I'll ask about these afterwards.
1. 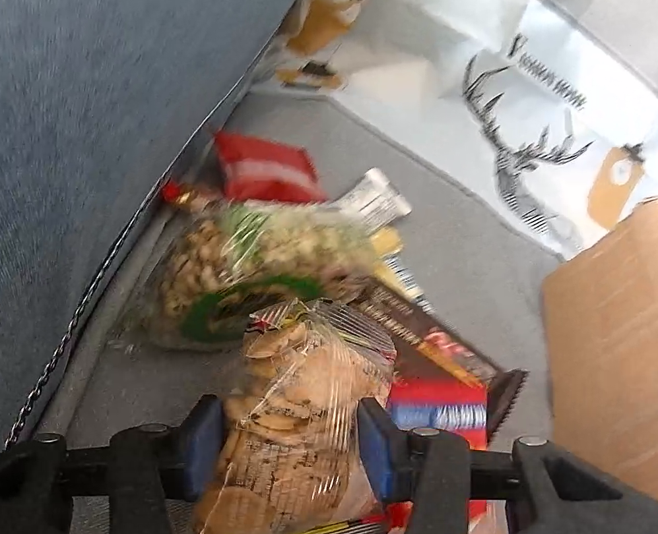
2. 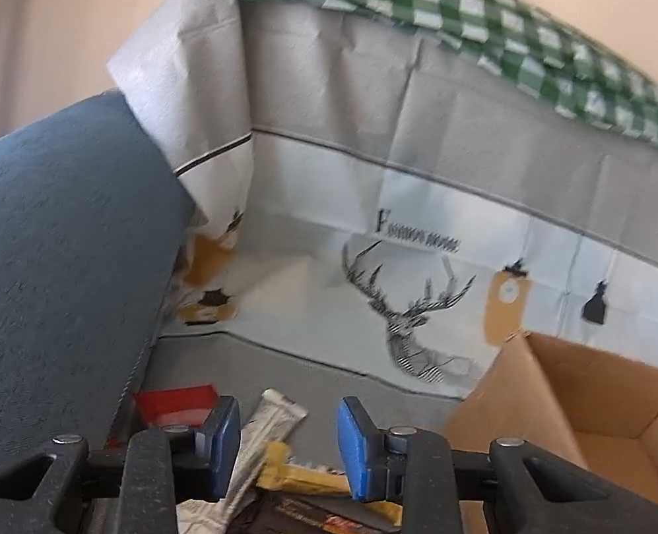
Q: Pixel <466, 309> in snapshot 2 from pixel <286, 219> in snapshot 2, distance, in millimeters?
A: Somewhere around 268 mm.
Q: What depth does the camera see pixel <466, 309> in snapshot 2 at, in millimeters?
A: 636 mm from the camera.
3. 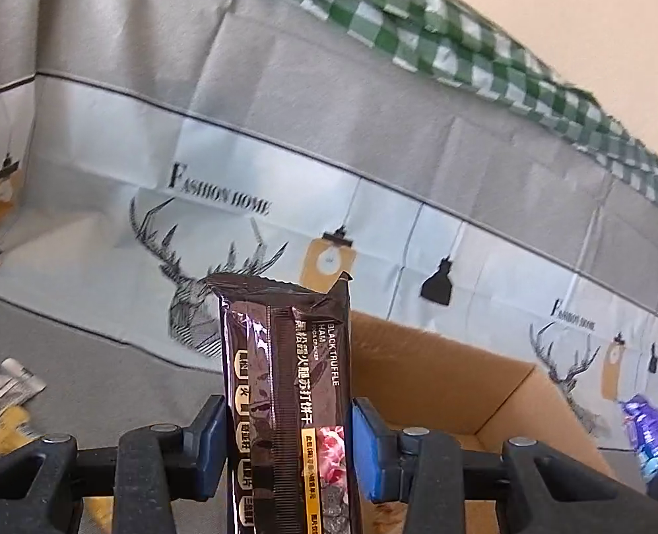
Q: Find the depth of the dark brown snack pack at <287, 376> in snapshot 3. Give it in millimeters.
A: 137 mm.
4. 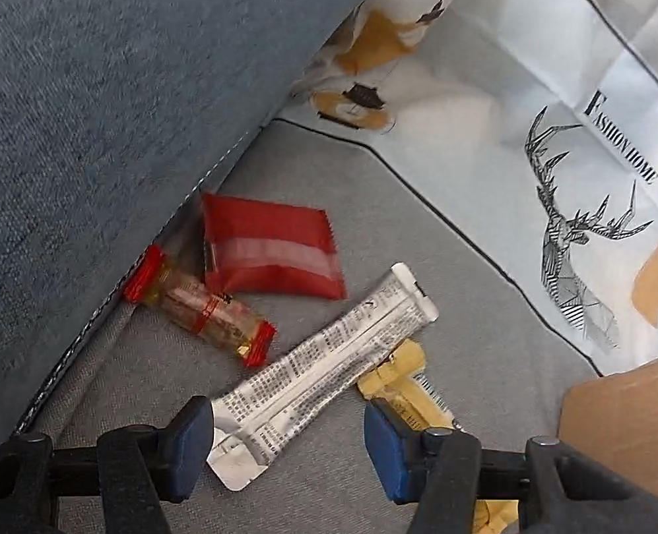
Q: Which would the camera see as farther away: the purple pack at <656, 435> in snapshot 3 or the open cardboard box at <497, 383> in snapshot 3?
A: I think the open cardboard box.
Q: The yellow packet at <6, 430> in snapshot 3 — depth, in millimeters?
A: Estimated at 253 mm.
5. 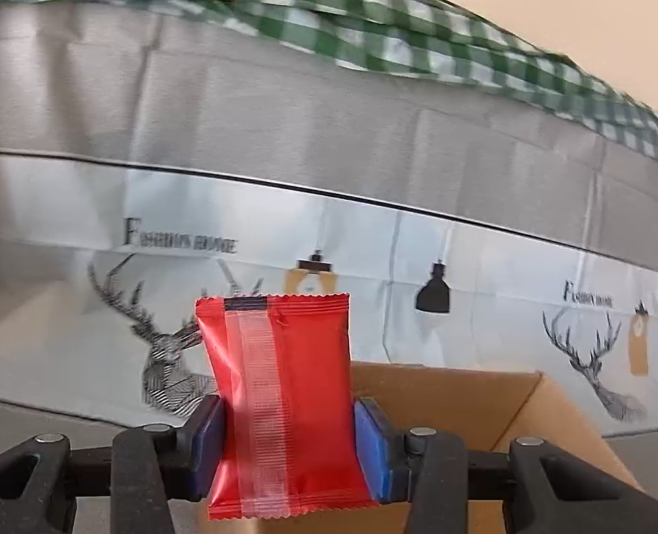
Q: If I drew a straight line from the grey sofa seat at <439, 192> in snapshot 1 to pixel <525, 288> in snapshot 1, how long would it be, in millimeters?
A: My estimate is 101 mm.
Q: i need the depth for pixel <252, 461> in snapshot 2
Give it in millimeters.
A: Close to 333 mm.
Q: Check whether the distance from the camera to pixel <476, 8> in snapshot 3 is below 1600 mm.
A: yep
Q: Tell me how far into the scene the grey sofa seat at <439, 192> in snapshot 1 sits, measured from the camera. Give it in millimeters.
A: The camera is 376 mm from the grey sofa seat at <439, 192> in snapshot 1.
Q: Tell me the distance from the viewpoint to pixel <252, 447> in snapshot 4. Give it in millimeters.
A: Maybe 196 mm.
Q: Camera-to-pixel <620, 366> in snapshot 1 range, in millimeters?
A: Estimated at 268 mm.
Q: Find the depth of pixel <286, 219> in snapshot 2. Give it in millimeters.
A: 566 mm from the camera.
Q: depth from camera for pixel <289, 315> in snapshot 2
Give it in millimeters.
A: Approximately 512 mm.
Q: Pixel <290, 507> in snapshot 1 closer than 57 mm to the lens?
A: nope
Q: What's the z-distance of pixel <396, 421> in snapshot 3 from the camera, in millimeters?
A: It's about 437 mm away.
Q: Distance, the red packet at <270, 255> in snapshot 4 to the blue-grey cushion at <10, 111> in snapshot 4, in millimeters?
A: Straight line: 164 mm.
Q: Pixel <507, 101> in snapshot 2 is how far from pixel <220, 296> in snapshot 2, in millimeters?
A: Around 432 mm, point to point.
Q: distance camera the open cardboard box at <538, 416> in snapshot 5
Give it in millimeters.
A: Roughly 390 mm from the viewpoint.
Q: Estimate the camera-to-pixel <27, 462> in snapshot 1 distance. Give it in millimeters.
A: It's about 73 mm away.
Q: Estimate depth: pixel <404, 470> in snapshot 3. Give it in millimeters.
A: 93 mm, roughly.
